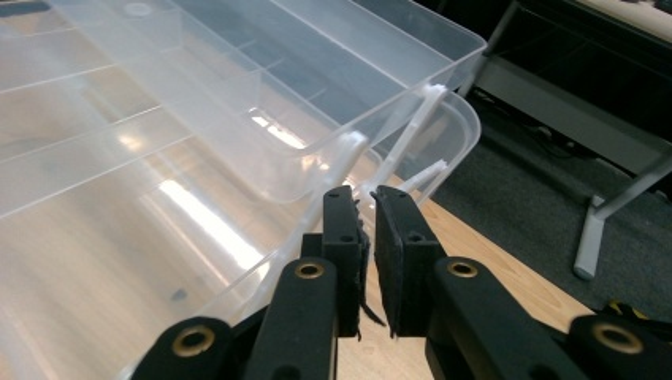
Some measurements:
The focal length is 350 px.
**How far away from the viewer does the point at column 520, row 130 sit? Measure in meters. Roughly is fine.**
Estimated at 1.75 meters.

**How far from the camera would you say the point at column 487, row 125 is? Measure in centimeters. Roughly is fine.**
I'd say 171 centimeters.

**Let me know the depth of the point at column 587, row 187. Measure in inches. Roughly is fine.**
It's about 61 inches away.

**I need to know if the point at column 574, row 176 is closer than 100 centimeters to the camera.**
no

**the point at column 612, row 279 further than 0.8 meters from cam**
yes

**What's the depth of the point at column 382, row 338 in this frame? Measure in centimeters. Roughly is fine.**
About 27 centimeters from the camera.

